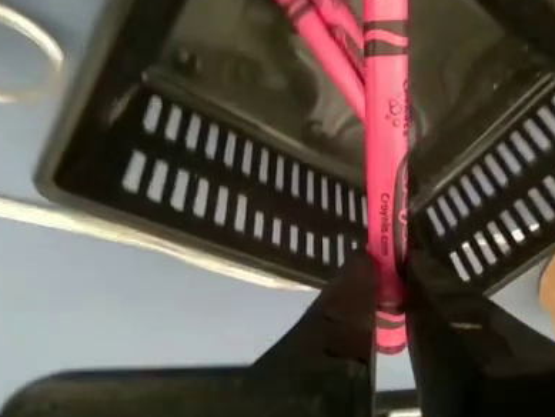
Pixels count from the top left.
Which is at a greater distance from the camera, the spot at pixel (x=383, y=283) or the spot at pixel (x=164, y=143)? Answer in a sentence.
The spot at pixel (x=164, y=143) sits farther back.
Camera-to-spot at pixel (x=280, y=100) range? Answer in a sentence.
The depth is 168 millimeters.
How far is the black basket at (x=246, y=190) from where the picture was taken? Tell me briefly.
161 millimeters from the camera.
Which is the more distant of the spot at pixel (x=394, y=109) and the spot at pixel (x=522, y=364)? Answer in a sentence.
The spot at pixel (x=394, y=109) is the farther one.
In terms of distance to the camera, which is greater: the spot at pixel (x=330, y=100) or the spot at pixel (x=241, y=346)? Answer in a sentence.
The spot at pixel (x=241, y=346) is deeper.
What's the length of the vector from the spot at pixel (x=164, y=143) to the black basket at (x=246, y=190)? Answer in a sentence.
It's about 30 millimeters.
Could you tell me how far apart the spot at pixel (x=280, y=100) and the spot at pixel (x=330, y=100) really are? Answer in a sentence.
I get 18 millimeters.
